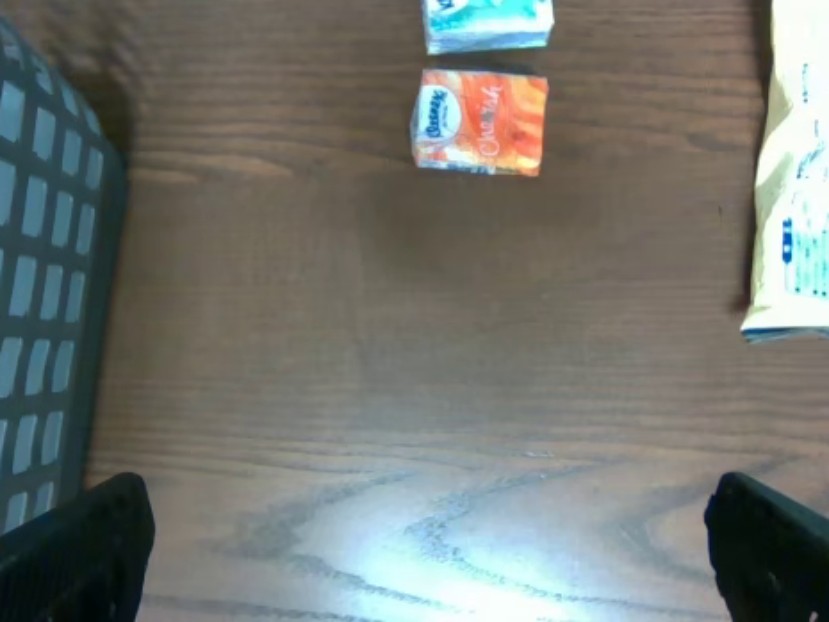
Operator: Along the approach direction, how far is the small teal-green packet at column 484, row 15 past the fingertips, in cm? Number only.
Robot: 30.2
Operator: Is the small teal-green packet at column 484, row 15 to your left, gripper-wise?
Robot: no
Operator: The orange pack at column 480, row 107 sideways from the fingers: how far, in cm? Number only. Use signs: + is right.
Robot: +3.3
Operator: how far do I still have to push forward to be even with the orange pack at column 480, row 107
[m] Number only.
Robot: 0.273
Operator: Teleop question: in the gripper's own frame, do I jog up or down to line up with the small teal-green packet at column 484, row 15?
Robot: up
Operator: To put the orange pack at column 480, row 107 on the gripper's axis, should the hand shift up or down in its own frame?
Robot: up
